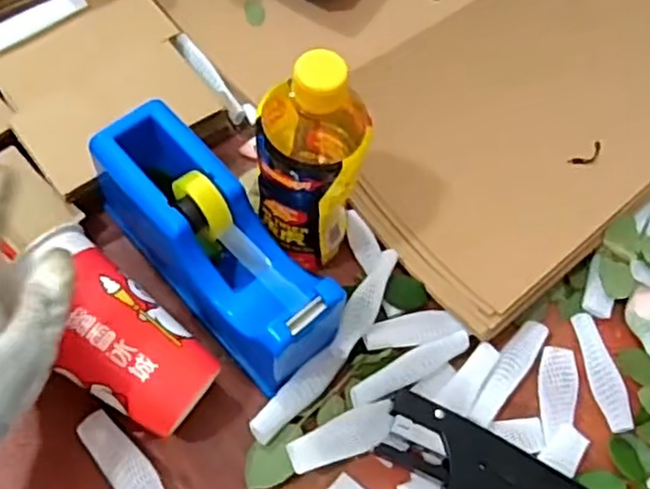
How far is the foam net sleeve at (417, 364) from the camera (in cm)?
49.2
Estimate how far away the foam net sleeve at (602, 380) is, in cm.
51.7
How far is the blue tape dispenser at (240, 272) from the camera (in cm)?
47.5
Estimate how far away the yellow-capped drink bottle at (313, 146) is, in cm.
45.4
